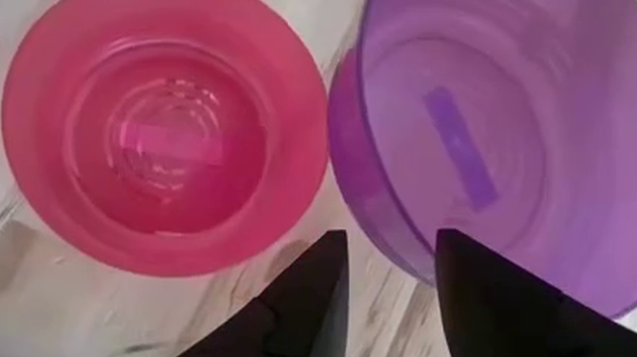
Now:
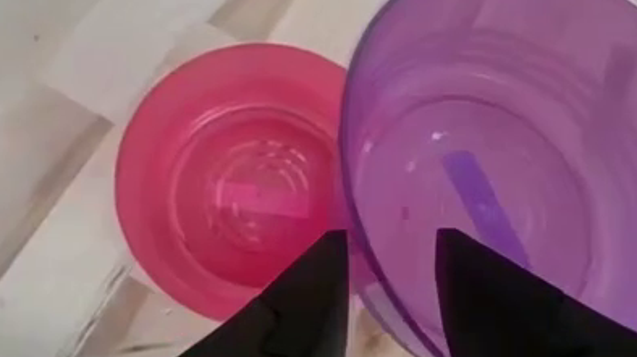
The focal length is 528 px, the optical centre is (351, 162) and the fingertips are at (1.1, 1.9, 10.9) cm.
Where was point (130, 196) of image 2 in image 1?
[19, 125]
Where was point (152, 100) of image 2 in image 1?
[54, 19]
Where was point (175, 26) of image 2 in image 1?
out of view
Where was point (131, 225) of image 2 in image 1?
[20, 159]
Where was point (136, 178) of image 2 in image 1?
[28, 106]
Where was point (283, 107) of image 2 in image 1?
[202, 45]
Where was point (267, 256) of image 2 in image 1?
[173, 203]
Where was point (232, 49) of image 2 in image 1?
out of view
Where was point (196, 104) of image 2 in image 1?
[106, 29]
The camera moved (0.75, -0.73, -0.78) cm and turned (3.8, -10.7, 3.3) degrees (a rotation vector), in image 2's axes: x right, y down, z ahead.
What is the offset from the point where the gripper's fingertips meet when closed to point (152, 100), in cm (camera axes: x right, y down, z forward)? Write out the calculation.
Match in image 1: (54, 19)
Lens distortion: small
Corrected for the turn = (54, 19) rotated by (-3.8, 10.7, -3.3) degrees = (170, 79)
Shift in y = 79 - 100 = -21 px
Pixels from centre = 79 - 162 = -83 px
Depth = (focal length · move down - pixels from centre · move ahead) / shift = (528 · (-0.73) - (-83) · (-0.78)) / (-21) = (-385.44 - 64.74) / (-21) = -450.18 / (-21) = 21.4 cm
Right of the camera = (x - centre x) · depth / focal length = (152 - 351) · 21.4 / 528 = -8.1 cm
Down from the camera = (y - centre y) · depth / focal length = (100 - 162) · 21.4 / 528 = -2.5 cm
From the fingertips = (right, down, depth) - fingertips = (-8.1, -2.5, 21.4) - (1.1, 1.9, 10.9) = (-9.2, -4.4, 10.5) cm
Is that point where the fingertips would close? no
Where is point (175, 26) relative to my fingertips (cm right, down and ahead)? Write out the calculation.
Match in image 1: out of view, so can't triangulate
Depth by eye ≈ 26.9 cm
Right of the camera = (x - centre x) · depth / focal length = (175 - 351) · 26.9 / 528 = -9.0 cm
Down from the camera = (y - centre y) · depth / focal length = (26 - 162) · 26.9 / 528 = -6.9 cm
From the fingertips = (right, down, depth) - fingertips = (-9.0, -6.9, 26.9) - (1.1, 1.9, 10.9) = (-10.1, -8.8, 16.0) cm
Is that point where the fingertips would close? no
